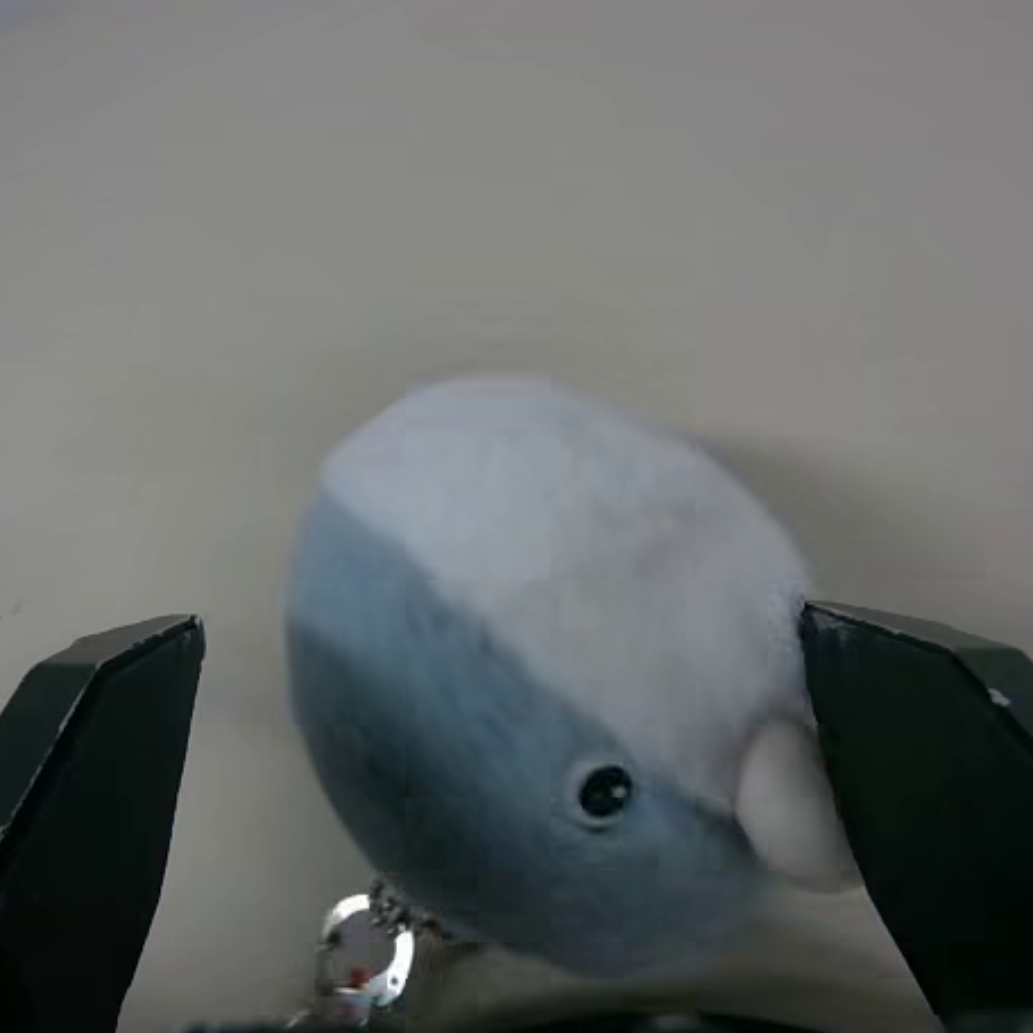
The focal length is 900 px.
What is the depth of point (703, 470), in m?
0.108
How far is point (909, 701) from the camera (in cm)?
7.9
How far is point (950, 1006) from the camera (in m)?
0.075
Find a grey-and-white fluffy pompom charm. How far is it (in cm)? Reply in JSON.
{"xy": [556, 680], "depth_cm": 8.8}
